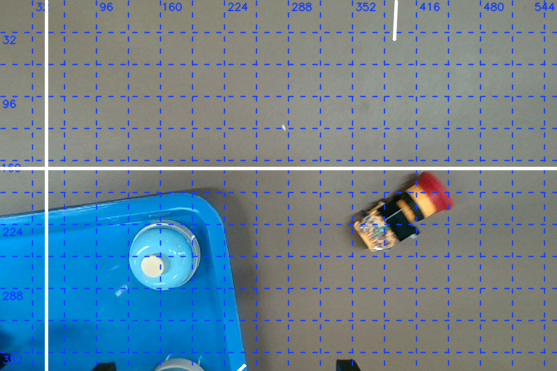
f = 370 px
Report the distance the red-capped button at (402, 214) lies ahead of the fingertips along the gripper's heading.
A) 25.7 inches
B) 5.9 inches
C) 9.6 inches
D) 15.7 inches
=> B
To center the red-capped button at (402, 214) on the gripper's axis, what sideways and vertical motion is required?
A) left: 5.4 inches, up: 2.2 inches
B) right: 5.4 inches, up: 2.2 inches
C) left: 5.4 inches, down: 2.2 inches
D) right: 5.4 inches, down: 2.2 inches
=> B
